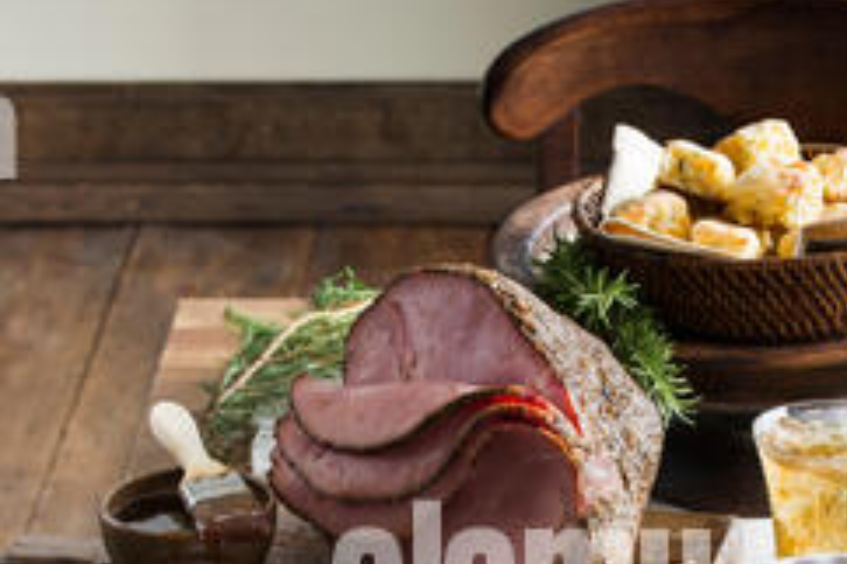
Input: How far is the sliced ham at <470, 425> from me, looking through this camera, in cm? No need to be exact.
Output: 212 centimetres
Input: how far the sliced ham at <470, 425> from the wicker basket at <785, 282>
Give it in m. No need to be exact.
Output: 0.34 metres
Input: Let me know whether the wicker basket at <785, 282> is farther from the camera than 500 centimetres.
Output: no
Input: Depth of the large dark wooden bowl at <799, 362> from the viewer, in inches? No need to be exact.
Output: 92 inches
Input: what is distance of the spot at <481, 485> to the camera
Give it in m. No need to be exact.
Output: 2.15 metres
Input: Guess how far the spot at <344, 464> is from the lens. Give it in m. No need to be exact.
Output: 2.18 metres
